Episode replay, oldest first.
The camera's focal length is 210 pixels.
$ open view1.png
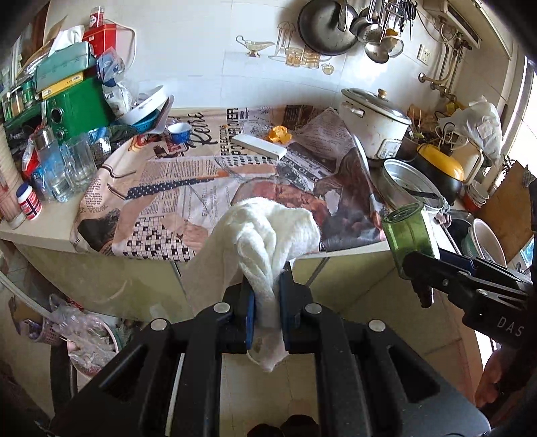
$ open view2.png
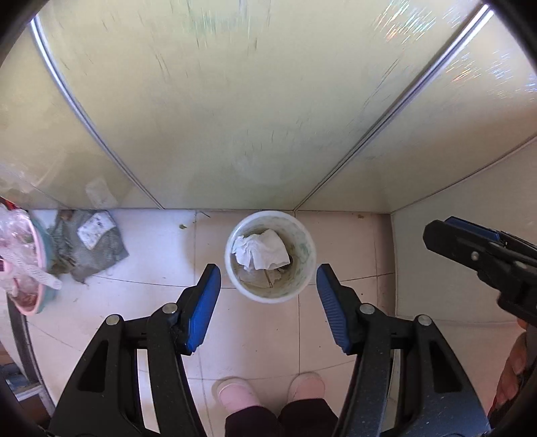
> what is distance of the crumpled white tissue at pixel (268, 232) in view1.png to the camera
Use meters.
Roughly 0.117 meters.
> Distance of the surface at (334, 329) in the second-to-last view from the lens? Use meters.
0.064 meters, roughly.
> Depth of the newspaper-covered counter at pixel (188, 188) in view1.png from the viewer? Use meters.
Roughly 0.416 meters from the viewpoint.
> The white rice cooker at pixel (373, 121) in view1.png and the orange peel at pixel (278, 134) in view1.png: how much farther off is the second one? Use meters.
Close to 0.103 meters.
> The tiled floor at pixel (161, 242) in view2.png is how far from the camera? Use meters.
Approximately 0.499 meters.
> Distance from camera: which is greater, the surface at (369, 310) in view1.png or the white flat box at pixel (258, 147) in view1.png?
I'd go with the surface at (369, 310) in view1.png.
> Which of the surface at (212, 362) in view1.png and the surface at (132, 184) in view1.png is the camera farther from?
The surface at (132, 184) in view1.png, I'd say.
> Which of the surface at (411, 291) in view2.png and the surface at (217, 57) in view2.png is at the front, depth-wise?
The surface at (217, 57) in view2.png.
